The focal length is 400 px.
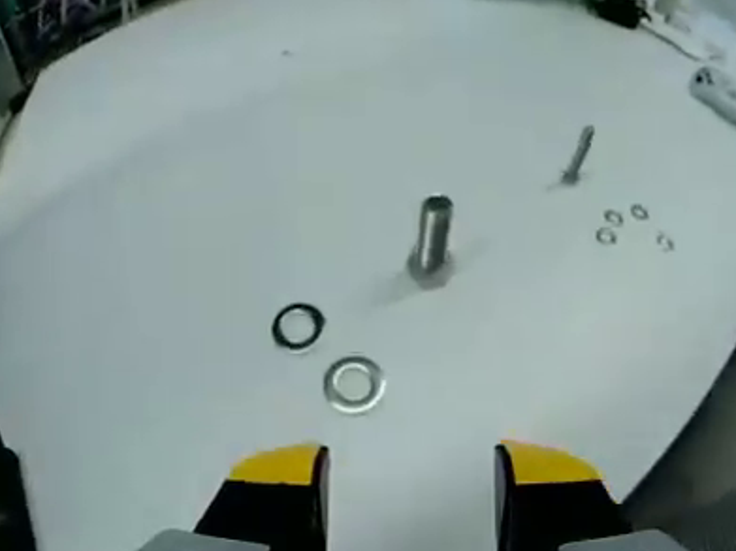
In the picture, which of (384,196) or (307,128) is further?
(307,128)

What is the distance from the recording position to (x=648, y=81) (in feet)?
1.497

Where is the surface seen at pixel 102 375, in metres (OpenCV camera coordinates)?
(-0.201, 0.074, 0.245)

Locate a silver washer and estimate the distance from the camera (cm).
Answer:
[352, 384], 23.8 cm

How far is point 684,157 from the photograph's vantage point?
35.4cm

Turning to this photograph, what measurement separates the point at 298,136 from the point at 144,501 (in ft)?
1.115

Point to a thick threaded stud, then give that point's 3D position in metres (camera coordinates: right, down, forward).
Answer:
(428,236), at (0.037, -0.024, 0.241)

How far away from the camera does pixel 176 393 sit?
0.780 ft

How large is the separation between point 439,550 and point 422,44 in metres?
0.567

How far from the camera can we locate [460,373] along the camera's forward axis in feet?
0.780

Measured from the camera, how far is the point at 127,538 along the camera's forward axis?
181 mm

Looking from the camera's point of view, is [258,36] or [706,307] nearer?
[706,307]

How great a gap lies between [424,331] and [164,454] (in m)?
0.191

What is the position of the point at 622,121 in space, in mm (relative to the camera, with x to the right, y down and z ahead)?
(305, -190, 387)

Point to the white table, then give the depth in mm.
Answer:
[211,151], 371 mm

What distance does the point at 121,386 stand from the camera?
0.240 metres

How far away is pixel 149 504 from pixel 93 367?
0.376 feet

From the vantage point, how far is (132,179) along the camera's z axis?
0.359 meters

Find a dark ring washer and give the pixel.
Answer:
(296, 324)

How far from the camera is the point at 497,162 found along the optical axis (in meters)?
0.341

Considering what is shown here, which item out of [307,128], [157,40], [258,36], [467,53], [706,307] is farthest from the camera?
[157,40]

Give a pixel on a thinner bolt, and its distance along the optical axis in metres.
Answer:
(578, 155), 0.298 metres
